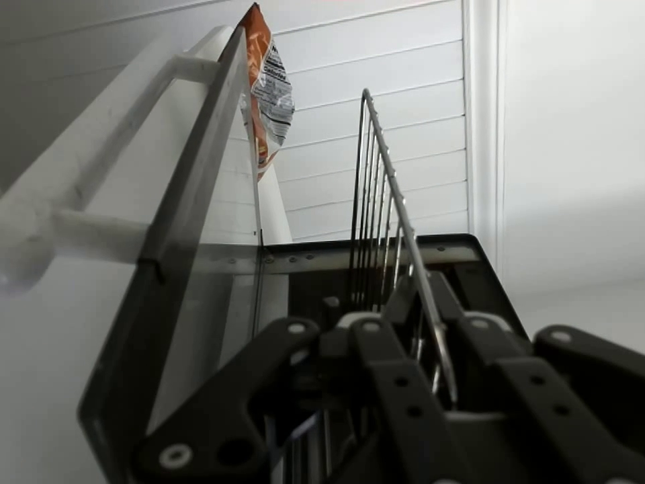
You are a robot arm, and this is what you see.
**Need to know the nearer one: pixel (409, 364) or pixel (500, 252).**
Pixel (409, 364), I think.

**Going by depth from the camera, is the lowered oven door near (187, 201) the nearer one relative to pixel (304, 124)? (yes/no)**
Yes

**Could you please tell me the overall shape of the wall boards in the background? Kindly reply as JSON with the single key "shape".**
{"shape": "long, straight strips"}

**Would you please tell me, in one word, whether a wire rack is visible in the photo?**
Yes

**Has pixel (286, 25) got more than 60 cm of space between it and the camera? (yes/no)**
Yes

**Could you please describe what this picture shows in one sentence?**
A black gripper is at a metal wire rack inside a dark, open oven-like appliance with a white handle on its door, with an orange packet and a white panelled wall behind.

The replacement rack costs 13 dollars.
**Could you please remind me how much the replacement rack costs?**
It costs 13 dollars.

